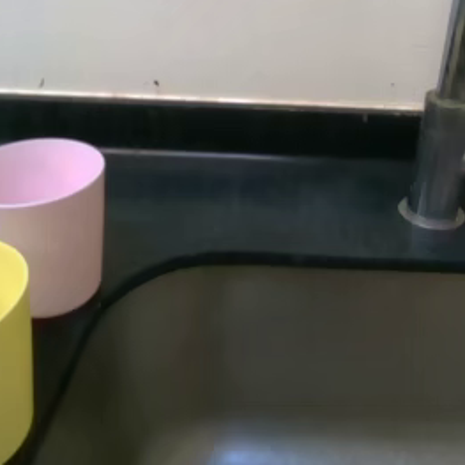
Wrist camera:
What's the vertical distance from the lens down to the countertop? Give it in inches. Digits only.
9.7
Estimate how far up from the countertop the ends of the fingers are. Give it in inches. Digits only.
6.8
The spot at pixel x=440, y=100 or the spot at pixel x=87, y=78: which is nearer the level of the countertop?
spot at pixel x=87, y=78
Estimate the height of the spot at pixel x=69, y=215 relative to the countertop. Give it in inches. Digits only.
2.8
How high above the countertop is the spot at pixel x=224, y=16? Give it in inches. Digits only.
4.6
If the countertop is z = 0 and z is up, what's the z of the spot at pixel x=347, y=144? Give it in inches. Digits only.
0.6
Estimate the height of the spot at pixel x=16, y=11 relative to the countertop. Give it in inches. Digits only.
4.5
